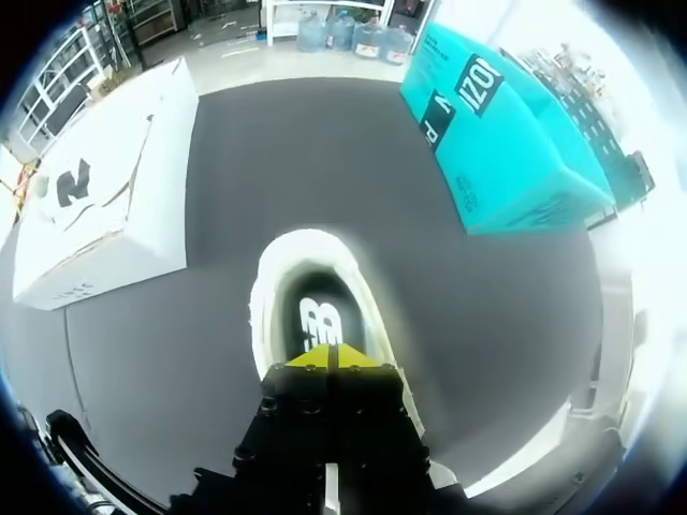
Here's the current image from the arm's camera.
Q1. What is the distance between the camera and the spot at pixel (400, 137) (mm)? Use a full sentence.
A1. Looking through the camera, the spot at pixel (400, 137) is about 272mm away.

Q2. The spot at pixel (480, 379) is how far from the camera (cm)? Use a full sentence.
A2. The spot at pixel (480, 379) sits 20.6cm from the camera.

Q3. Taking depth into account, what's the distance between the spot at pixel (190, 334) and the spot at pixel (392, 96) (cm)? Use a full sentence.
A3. The distance separating the spot at pixel (190, 334) and the spot at pixel (392, 96) is roughly 43.7cm.

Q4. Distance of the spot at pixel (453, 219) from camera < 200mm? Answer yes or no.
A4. no

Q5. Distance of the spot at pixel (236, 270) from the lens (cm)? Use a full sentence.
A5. In camera coordinates, the spot at pixel (236, 270) has a depth of 20.4cm.

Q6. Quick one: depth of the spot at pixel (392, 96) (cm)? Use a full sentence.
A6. In this image, the depth of the spot at pixel (392, 96) is roughly 29.9cm.

